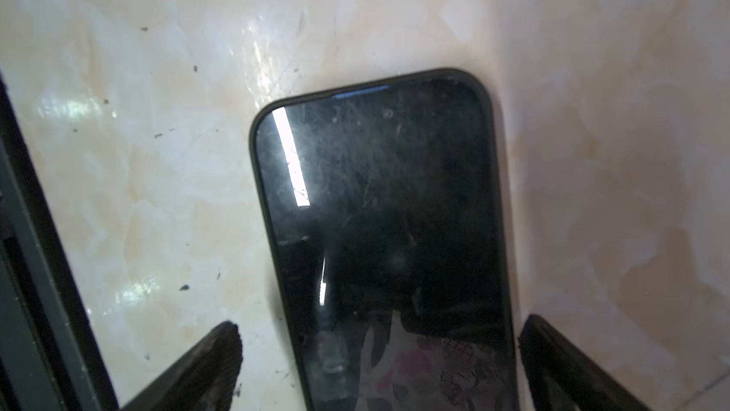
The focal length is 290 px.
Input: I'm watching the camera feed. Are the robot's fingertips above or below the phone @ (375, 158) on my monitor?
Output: below
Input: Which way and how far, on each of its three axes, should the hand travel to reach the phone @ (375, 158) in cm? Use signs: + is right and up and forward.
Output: 0.0, 5.0, 2.0
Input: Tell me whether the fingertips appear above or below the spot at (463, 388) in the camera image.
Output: above
